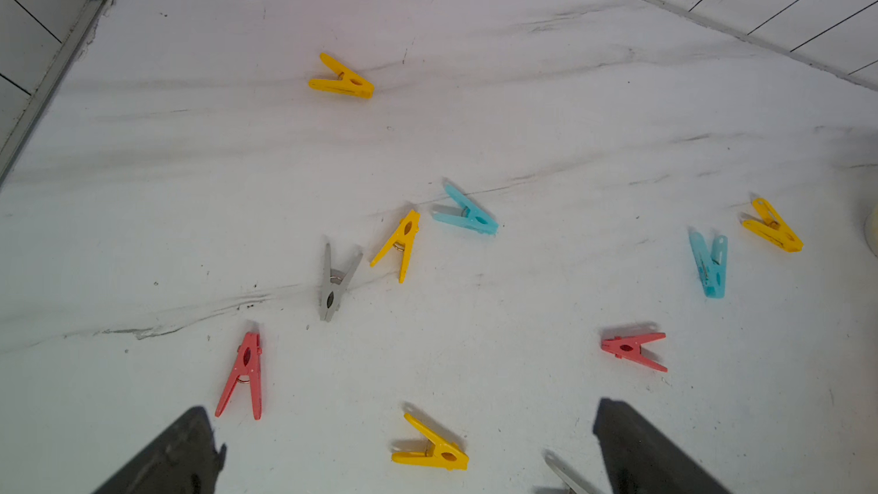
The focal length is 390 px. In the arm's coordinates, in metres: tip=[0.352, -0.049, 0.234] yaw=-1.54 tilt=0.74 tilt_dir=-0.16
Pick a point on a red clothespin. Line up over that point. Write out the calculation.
Red clothespin: at (247, 364)
Going straight down, the gripper lands at: (345, 340)
Offset right in the image ≈ -0.070 m
Offset up in the image ≈ -0.014 m
Image right, in the arm's axes = (cos(yaw), sin(yaw)) = (cos(-1.54), sin(-1.54)) = (0.031, -1.000)
Image up, in the arm's axes = (-sin(yaw), cos(yaw)) = (1.000, 0.031)
Move = offset right · image right + offset up · image up = -0.070 · (0.031, -1.000) + (-0.014) · (1.000, 0.031) = (-0.016, 0.070) m
New position = tip + move = (0.352, -0.049) + (-0.016, 0.070) = (0.336, 0.021) m
Length of the move = √((-0.016)² + 0.070²) = 0.072 m
Lined up before moving (within 0.02 m)? 0.072 ≥ 0.02, so no
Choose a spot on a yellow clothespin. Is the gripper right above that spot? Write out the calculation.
Yellow clothespin: at (402, 238)
Going straight down, the gripper lands at: (345, 340)
Offset right in the image ≈ 0.045 m
Offset up in the image ≈ 0.075 m
Image right, in the arm's axes = (cos(yaw), sin(yaw)) = (cos(-1.54), sin(-1.54)) = (0.031, -1.000)
Image up, in the arm's axes = (-sin(yaw), cos(yaw)) = (1.000, 0.031)
Move = offset right · image right + offset up · image up = 0.045 · (0.031, -1.000) + 0.075 · (1.000, 0.031) = (0.076, -0.043) m
New position = tip + move = (0.352, -0.049) + (0.076, -0.043) = (0.428, -0.092) m
Length of the move = √(0.076² + (-0.043)²) = 0.087 m
Lined up (within 0.02 m)? 0.087 ≥ 0.02, so no
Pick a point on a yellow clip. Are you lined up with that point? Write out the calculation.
Yellow clip: at (453, 459)
Going straight down, the gripper lands at: (345, 340)
Offset right in the image ≈ 0.082 m
Offset up in the image ≈ -0.080 m
Image right, in the arm's axes = (cos(yaw), sin(yaw)) = (cos(-1.54), sin(-1.54)) = (0.031, -1.000)
Image up, in the arm's axes = (-sin(yaw), cos(yaw)) = (1.000, 0.031)
Move = offset right · image right + offset up · image up = 0.082 · (0.031, -1.000) + (-0.080) · (1.000, 0.031) = (-0.077, -0.084) m
New position = tip + move = (0.352, -0.049) + (-0.077, -0.084) = (0.275, -0.133) m
Length of the move = √((-0.077)² + (-0.084)²) = 0.114 m
Lined up (within 0.02 m)? 0.114 ≥ 0.02, so no
